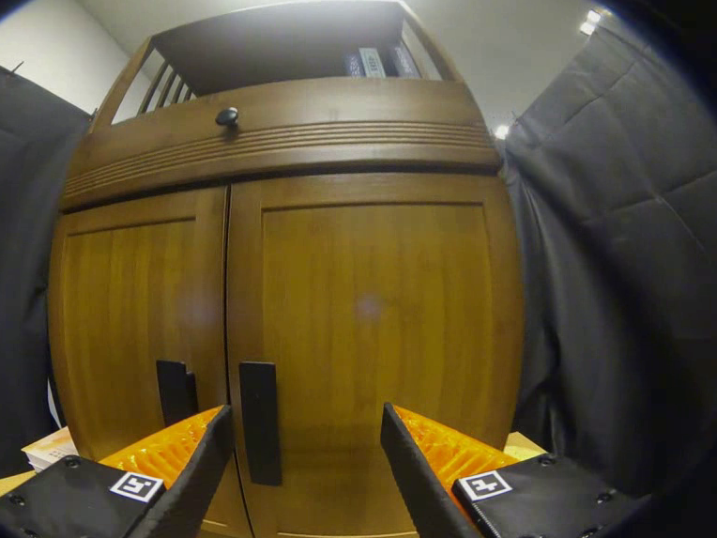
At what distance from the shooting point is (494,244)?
0.269m

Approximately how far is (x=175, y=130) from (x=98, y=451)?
477 millimetres

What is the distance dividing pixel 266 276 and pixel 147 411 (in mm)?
212

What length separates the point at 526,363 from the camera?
97.9cm

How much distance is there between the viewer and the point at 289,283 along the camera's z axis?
25.7cm

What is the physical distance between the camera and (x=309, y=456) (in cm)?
23.8

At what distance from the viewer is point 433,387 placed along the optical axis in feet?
0.826

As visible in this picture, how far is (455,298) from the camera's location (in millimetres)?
262

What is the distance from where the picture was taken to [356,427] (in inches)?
9.66

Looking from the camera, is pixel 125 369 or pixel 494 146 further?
pixel 494 146

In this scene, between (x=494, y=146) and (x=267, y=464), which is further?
(x=494, y=146)

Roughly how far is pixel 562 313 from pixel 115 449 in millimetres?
1179

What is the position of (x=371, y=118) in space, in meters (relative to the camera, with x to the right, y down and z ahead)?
(0.020, -0.180, 0.285)

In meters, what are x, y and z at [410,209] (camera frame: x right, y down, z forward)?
(0.049, -0.061, 0.271)

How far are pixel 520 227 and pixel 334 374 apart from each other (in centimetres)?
118.3

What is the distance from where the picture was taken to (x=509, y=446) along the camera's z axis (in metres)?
0.662

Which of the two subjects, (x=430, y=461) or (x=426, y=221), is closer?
(x=430, y=461)
